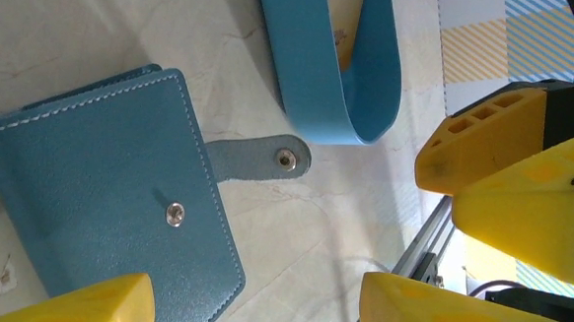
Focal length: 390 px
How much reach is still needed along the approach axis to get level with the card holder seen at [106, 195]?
The card holder seen at [106, 195]: 3.9 centimeters.
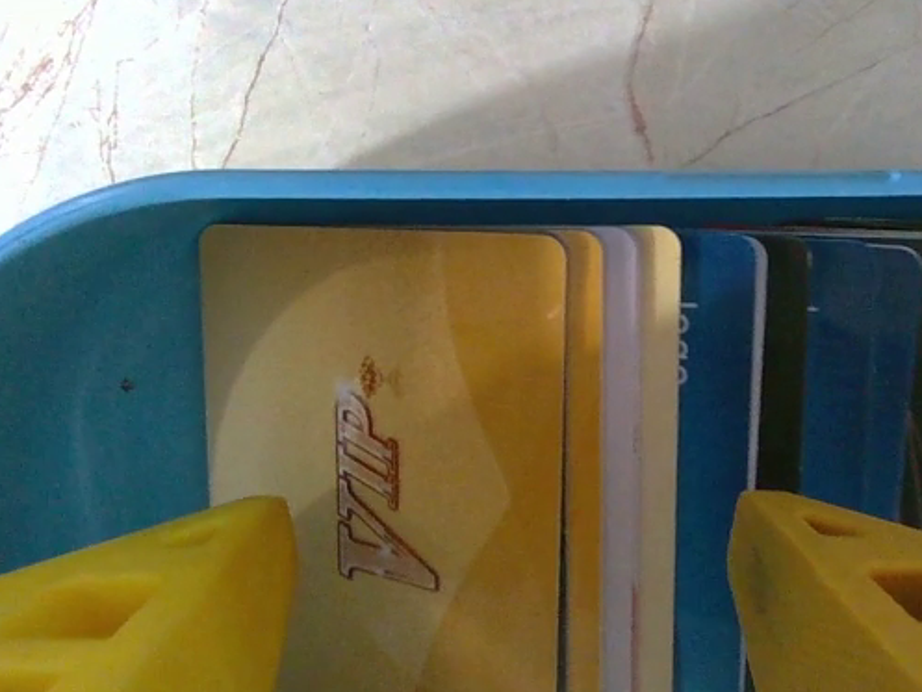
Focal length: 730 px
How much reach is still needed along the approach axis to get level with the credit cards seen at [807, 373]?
The credit cards seen at [807, 373]: 1.3 centimeters.
